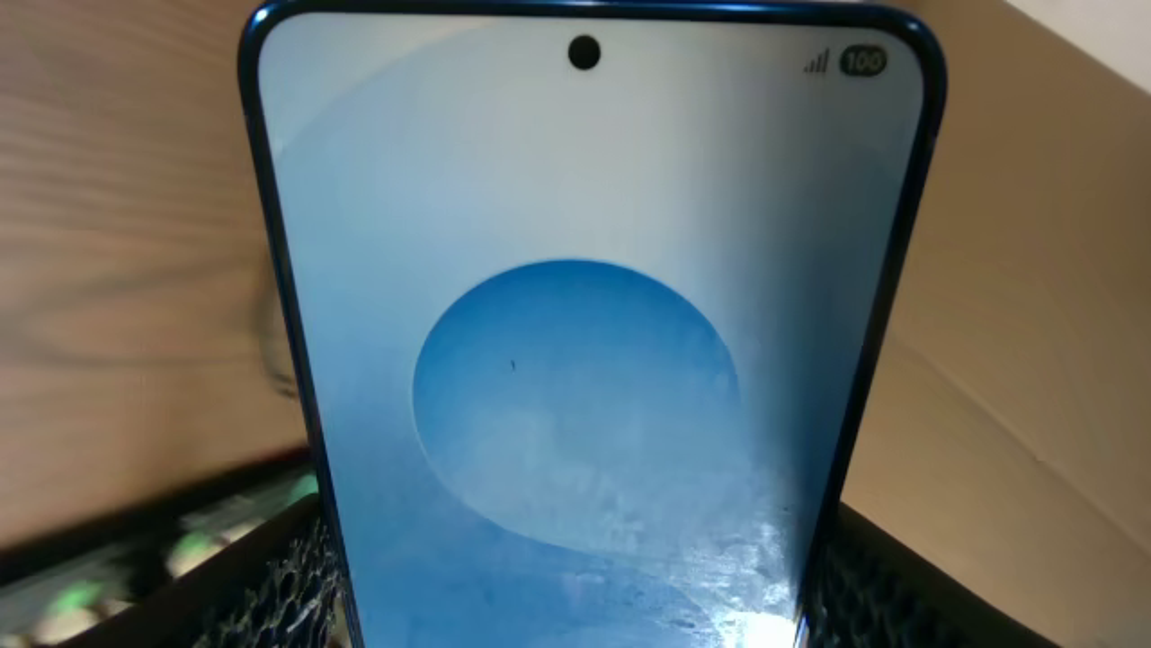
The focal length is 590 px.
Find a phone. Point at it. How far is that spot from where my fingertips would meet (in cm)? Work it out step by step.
Where the fingertips would meet: pixel (574, 531), depth ~ 9.5 cm
Phone: pixel (588, 188), depth ~ 6.6 cm
Ahead = object depth - fingertip depth = 6.6 - 9.5 = -2.9 cm
Right of the fingertips ~ 0.2 cm
Down from the fingertips ~ -4.9 cm
Straight-line distance = sqrt(ahead**2 + right**2 + down**2) = sqrt((-2.9)**2 + 0.2**2 + (-4.9)**2) = 5.7 cm
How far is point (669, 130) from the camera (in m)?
0.064
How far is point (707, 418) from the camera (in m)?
0.078
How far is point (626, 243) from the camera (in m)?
0.069
